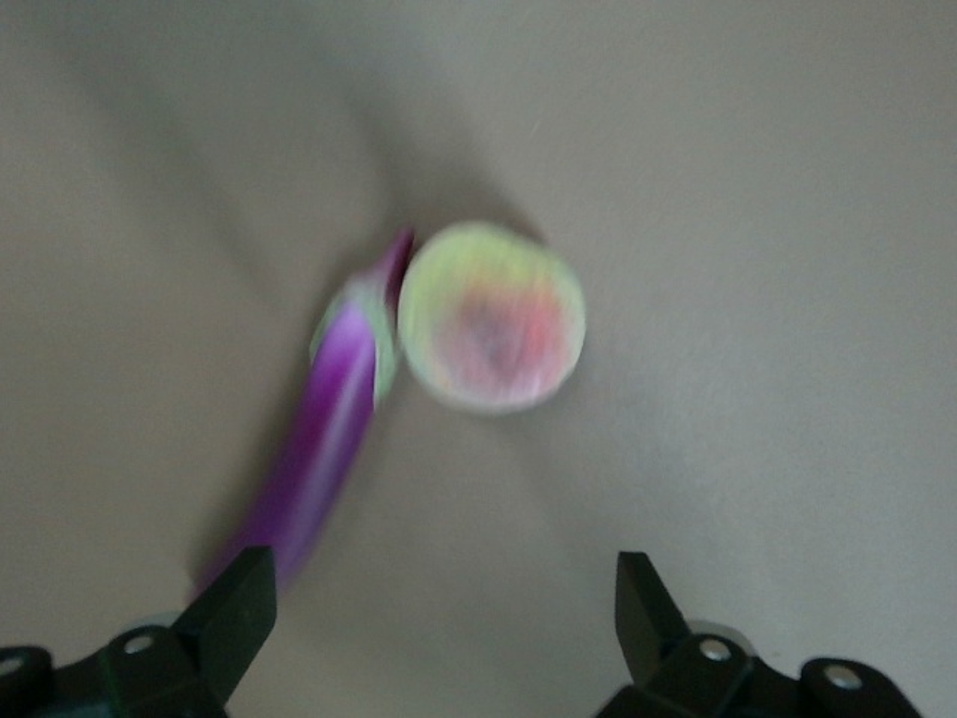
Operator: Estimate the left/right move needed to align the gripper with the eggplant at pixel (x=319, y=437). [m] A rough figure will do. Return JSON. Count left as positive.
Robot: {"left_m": 0.06}
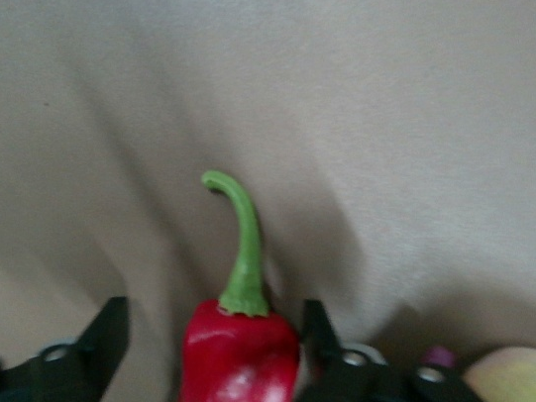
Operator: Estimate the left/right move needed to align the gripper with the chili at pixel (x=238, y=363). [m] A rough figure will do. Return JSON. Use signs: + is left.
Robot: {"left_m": -0.01}
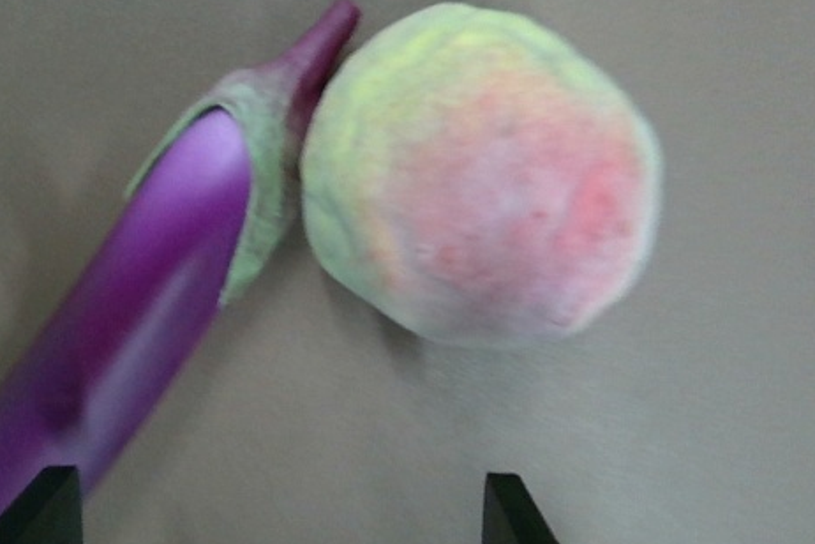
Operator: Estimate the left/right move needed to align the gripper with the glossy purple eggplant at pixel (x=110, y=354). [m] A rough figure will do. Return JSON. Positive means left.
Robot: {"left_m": 0.04}
